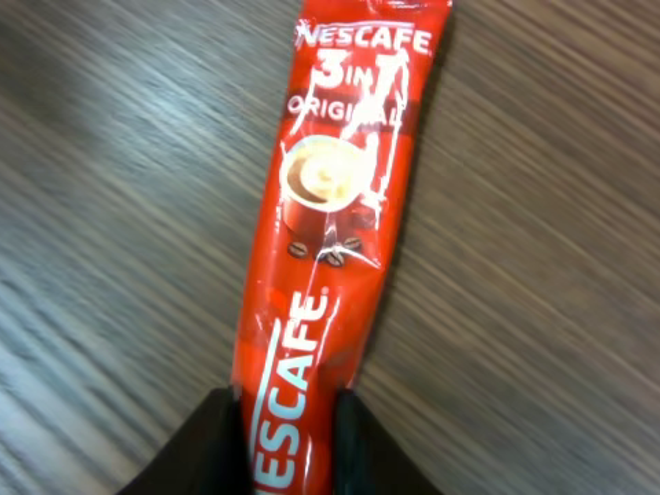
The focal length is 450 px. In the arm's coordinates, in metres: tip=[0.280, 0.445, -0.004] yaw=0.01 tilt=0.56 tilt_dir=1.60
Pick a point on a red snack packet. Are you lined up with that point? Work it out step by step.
Red snack packet: at (365, 46)
Going straight down, the gripper lands at: (282, 409)
Error right in the image ≈ 0.018 m
Error up in the image ≈ 0.077 m
Image right, in the arm's axes = (cos(yaw), sin(yaw)) = (cos(0.01), sin(0.01)) = (1.000, 0.010)
Image up, in the arm's axes = (-sin(yaw), cos(yaw)) = (-0.010, 1.000)
Move = error right × image right + error up × image up = 0.018 × (1.000, 0.010) + 0.077 × (-0.010, 1.000) = (0.017, 0.077) m
Goal = tip + move = (0.280, 0.445) + (0.017, 0.077) = (0.297, 0.522) m
Distance to move = √(0.017² + 0.077²) = 0.079 m
Lined up (within 0.02 m)? 0.079 ≥ 0.02, so no
